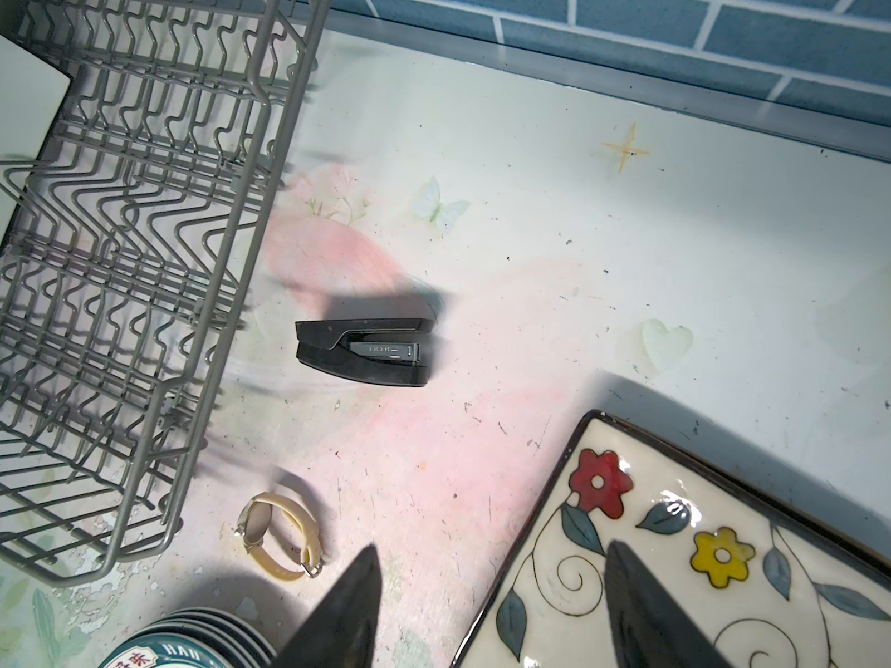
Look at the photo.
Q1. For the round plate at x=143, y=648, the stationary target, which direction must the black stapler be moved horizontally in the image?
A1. left

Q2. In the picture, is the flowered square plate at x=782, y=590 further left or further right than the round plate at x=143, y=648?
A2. right

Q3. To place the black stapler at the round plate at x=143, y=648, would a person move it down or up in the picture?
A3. down

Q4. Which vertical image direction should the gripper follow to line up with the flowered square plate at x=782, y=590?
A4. down

